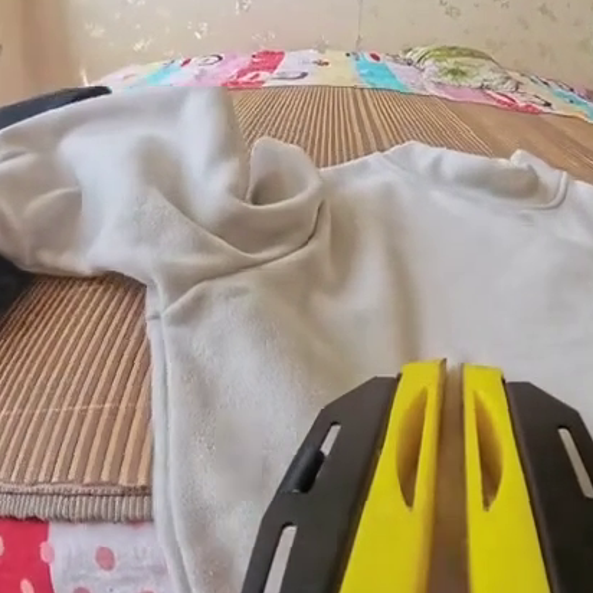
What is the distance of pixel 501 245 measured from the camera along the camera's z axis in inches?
12.81

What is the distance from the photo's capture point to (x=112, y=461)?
187 mm

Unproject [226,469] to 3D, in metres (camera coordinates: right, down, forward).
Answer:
(-0.033, 0.070, 0.165)

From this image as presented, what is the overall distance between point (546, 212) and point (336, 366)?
33.4 cm

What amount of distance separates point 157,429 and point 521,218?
0.379m

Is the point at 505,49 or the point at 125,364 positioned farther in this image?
the point at 505,49

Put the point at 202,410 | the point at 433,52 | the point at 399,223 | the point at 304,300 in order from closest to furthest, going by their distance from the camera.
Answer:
the point at 202,410
the point at 304,300
the point at 399,223
the point at 433,52

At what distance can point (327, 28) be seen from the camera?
165.0cm

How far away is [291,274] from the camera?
0.265m

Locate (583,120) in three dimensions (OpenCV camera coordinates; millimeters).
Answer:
(782, -575, 953)

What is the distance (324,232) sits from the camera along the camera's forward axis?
30.5cm

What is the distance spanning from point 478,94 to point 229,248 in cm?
120.1

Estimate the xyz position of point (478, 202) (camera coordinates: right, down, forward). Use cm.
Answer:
(18.4, -10.6, 40.0)

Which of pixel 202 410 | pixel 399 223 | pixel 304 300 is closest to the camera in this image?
pixel 202 410

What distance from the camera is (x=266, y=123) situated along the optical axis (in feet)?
2.329

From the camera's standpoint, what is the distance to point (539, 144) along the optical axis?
65.4 centimetres

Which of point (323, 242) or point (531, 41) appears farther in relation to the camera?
point (531, 41)

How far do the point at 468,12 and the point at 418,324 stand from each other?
190.4 centimetres

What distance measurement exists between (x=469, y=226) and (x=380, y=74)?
3.994 ft

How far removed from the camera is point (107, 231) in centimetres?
26.9

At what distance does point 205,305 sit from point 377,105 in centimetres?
76.2

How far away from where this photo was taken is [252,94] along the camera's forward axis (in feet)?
3.150

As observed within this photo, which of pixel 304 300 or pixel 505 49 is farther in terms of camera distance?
pixel 505 49
